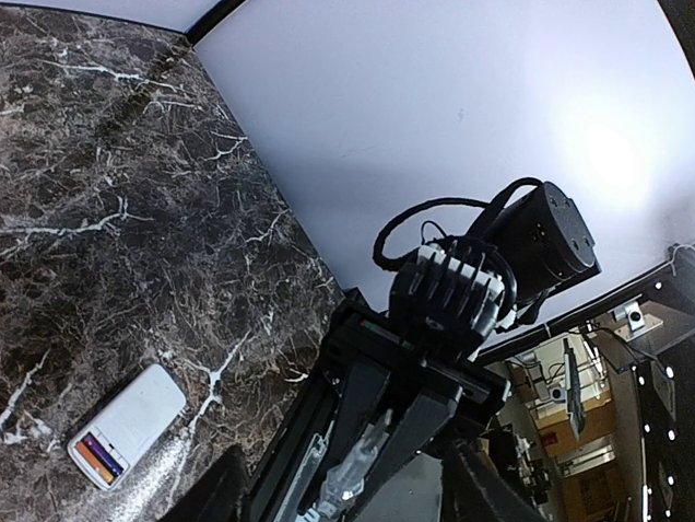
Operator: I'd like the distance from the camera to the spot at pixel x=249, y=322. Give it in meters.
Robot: 0.503 m
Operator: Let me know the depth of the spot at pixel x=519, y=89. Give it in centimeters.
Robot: 63.6 cm
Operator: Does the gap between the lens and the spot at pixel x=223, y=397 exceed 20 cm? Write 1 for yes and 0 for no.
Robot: 1
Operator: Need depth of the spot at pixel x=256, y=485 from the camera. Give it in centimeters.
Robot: 37.3 cm
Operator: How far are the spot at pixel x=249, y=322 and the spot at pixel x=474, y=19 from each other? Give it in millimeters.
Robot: 694 mm
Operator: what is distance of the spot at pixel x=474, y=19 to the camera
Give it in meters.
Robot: 0.611 m
